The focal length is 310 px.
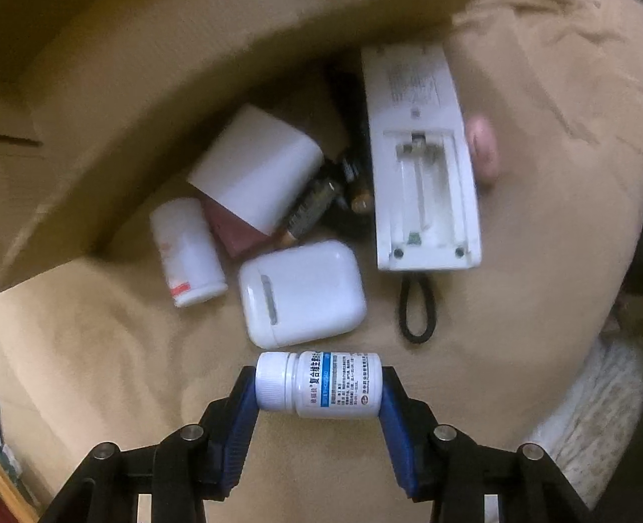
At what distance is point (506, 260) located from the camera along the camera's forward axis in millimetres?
146

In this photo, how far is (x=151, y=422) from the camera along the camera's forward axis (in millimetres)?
141

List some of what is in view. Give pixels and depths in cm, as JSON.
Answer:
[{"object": "small white pill bottle", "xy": [319, 390], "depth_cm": 10.1}, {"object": "white earbud case", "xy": [302, 294], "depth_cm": 13.1}, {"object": "white remote", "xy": [422, 163], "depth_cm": 12.4}, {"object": "tan bed", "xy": [572, 203], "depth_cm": 14.9}, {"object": "white box", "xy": [257, 174], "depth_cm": 11.5}]

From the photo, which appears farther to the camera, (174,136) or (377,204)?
(377,204)

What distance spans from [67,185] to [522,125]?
0.747ft

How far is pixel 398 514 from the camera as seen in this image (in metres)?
0.135

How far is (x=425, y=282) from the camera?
0.473ft

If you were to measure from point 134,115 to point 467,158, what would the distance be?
5.00 inches

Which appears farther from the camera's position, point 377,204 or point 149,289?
point 149,289

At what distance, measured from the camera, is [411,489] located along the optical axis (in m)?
0.058

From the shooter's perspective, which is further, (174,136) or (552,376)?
(552,376)

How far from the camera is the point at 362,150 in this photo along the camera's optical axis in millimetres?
146

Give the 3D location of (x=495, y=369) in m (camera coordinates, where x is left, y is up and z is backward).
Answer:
(-0.096, -0.056, -0.142)

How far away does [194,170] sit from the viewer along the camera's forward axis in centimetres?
11.9

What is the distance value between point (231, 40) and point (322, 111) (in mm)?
95

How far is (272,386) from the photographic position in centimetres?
10.3

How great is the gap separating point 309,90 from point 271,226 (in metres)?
0.089

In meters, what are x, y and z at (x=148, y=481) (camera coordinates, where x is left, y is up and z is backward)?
(0.046, -0.056, -0.056)
